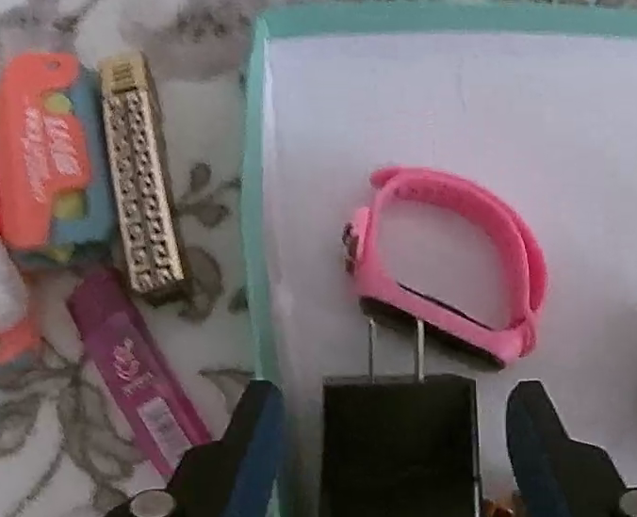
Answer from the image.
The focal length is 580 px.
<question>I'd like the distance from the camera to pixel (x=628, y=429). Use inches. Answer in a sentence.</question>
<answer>In this image, the depth of pixel (x=628, y=429) is roughly 6 in.</answer>
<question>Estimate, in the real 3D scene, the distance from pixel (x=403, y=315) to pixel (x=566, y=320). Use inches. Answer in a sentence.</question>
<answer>Measured point to point, pixel (x=403, y=315) and pixel (x=566, y=320) are 2 in apart.</answer>
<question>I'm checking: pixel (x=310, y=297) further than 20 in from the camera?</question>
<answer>Nope</answer>
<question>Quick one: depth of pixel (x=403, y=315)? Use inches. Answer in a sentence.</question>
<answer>From the viewpoint of this photo, pixel (x=403, y=315) is 6 in away.</answer>
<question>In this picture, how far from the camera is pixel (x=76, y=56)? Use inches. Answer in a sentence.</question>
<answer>Pixel (x=76, y=56) is at a depth of 8 in.</answer>
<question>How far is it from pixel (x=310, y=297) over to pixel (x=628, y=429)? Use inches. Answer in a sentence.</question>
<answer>The straight-line distance between pixel (x=310, y=297) and pixel (x=628, y=429) is 4 in.</answer>
